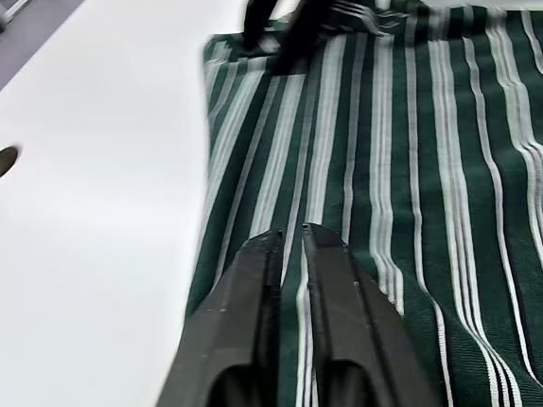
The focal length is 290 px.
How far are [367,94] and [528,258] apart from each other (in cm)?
15.3

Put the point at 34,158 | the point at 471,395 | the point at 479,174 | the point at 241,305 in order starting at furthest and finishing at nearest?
the point at 34,158
the point at 479,174
the point at 471,395
the point at 241,305

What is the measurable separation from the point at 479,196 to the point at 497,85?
0.096 m

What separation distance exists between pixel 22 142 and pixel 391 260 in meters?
0.391

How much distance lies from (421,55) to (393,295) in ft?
0.651

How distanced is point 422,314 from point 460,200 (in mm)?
74

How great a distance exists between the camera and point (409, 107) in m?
0.217

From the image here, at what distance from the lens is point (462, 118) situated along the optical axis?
0.200 meters

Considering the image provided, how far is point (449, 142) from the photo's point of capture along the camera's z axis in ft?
0.632

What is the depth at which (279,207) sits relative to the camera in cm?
19.7

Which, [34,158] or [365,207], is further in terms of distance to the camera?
[34,158]

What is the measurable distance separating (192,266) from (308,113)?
0.148m

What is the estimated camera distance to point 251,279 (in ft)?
0.219

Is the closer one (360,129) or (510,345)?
(510,345)

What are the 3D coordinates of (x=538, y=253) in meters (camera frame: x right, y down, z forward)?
(0.140, 0.026, 0.147)

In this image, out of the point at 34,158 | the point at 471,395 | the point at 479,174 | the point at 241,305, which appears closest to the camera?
the point at 241,305

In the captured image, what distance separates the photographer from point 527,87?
19.8 centimetres

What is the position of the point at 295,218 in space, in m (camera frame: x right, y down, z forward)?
(0.016, 0.010, 0.189)

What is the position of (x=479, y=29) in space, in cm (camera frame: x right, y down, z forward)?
(16.5, -13.8, 23.7)

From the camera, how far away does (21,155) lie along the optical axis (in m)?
0.311

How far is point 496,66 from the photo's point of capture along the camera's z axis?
21.6 centimetres

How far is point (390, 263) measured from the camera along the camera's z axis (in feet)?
0.523

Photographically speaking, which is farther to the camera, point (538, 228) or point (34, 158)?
point (34, 158)
